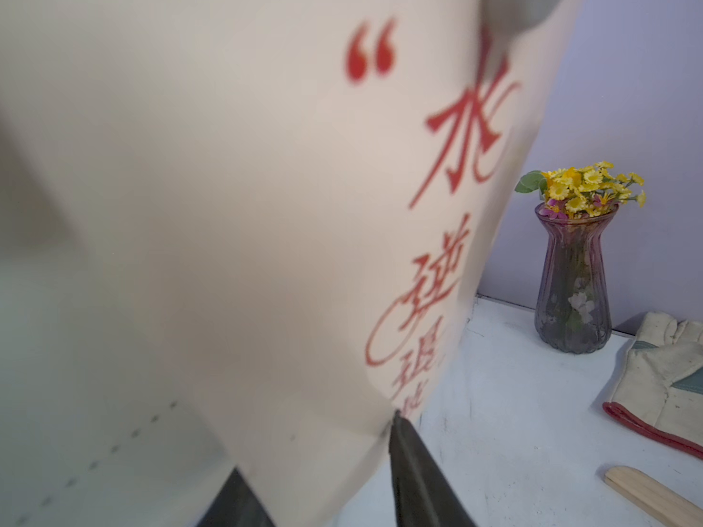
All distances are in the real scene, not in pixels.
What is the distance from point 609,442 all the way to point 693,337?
0.228 meters

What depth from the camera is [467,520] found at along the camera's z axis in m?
0.064

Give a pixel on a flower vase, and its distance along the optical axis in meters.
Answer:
(574, 290), 0.493 meters

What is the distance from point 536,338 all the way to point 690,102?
36.7 centimetres

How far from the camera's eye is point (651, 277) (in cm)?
53.2

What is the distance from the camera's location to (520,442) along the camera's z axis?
423mm

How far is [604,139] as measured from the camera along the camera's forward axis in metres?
0.496

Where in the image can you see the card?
(236, 195)

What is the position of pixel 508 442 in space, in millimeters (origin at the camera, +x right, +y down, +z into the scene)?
(201, 215, 426)

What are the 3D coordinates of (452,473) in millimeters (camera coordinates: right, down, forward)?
(124, 243, 408)

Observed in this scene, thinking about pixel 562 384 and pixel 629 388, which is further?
pixel 562 384

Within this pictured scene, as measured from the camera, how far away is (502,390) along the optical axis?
0.496 metres

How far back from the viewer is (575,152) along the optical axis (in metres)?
0.527

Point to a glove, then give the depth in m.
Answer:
(681, 383), 0.430 m

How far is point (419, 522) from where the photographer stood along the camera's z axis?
0.069 meters

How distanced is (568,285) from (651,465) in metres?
0.216

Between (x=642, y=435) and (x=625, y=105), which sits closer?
(x=642, y=435)

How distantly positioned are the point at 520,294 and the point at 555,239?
0.233 m

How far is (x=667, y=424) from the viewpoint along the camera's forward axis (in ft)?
1.290
